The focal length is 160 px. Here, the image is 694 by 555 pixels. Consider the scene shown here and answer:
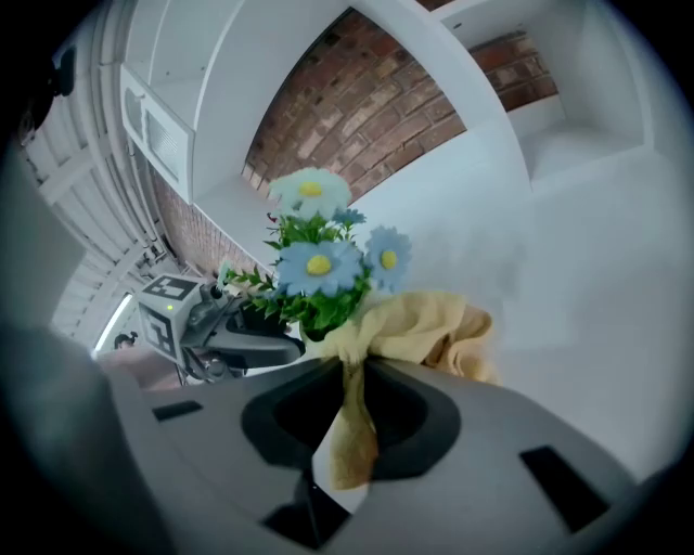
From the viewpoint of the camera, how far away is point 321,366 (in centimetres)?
8.9

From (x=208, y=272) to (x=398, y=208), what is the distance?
305.8 cm

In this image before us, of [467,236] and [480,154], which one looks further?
[480,154]

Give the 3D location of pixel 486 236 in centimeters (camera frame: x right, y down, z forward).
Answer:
(17.2, -5.0, 17.1)

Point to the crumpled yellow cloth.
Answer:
(418, 332)

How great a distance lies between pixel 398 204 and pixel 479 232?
0.215 m

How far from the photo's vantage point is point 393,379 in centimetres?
7.2

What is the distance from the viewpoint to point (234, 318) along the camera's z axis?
0.166 m

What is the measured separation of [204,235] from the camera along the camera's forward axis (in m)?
1.287

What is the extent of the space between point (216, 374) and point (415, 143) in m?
0.638

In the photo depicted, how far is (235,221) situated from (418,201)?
61.2 centimetres

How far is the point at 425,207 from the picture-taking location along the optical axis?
28.5cm

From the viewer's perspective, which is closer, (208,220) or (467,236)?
(467,236)

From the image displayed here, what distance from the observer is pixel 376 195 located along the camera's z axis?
0.451 m

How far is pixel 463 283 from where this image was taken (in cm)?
17.1

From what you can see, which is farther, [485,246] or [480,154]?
[480,154]

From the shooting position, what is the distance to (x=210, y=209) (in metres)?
0.464

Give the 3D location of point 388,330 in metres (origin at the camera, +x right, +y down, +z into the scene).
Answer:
(0.027, 0.039, 0.113)
